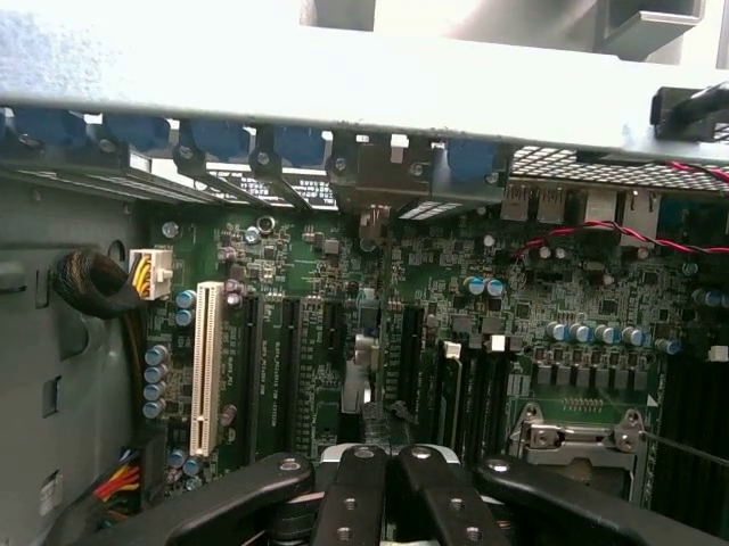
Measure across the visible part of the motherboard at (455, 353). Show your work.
Real size: about 27.3 cm
Opposite edges: (149, 347), (669, 358)
Size in the image = sqrt((669 - 149)^2 + (358 - 347)^2) = 520 px
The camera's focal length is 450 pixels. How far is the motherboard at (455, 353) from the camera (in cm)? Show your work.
Distance = focal length * real size / size in the image = 450 * 27.3 / 520 = 23.6 cm
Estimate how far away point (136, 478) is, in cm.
20.8
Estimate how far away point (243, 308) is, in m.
0.227
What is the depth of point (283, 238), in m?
0.229
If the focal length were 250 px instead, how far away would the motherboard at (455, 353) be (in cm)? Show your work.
Distance = focal length * real size / size in the image = 250 * 27.3 / 520 = 13.1 cm
